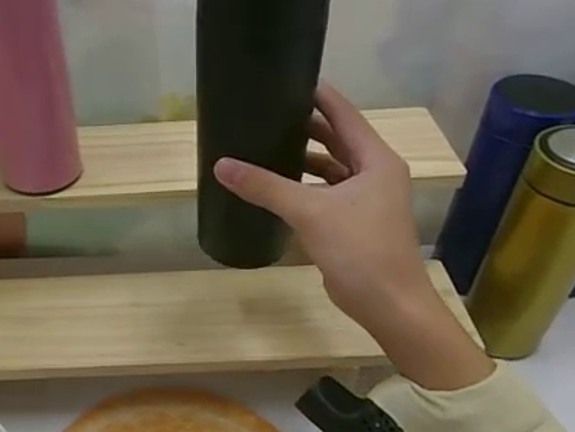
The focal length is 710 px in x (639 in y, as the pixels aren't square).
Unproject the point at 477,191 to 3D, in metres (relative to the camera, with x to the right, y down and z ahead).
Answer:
(0.146, -0.023, 0.624)

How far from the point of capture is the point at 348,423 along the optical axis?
0.391 m

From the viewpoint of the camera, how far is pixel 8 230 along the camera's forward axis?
0.679 metres

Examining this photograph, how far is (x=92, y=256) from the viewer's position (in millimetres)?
726

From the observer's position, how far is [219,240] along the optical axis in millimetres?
471

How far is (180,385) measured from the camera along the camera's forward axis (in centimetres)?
58.8

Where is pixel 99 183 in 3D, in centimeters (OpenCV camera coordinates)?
(-14.0, -2.7, 51.9)

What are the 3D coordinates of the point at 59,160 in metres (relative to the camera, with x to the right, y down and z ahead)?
(-0.168, -0.046, 0.507)

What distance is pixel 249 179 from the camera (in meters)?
0.394

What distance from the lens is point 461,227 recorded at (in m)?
0.650

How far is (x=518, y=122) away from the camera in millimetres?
582

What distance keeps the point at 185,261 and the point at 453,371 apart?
393mm

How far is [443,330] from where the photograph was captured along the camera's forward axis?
0.374 metres
